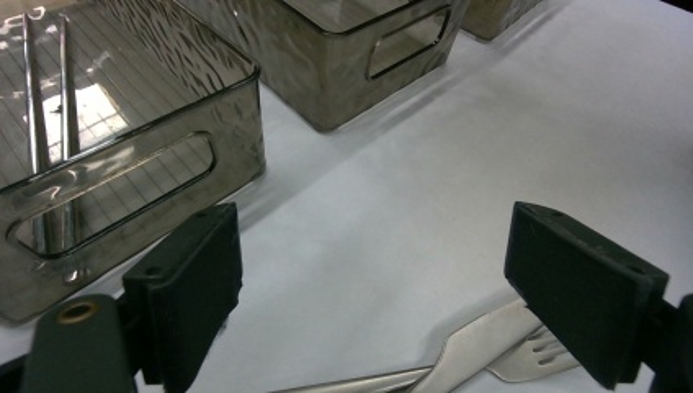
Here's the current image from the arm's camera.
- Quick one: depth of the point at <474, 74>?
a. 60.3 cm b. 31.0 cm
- b
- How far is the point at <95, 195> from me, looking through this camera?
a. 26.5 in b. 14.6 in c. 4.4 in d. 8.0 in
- d
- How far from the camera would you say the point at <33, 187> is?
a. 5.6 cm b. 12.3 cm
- b
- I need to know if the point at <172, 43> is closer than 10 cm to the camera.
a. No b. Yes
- a
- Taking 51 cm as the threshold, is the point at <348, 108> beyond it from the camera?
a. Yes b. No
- b
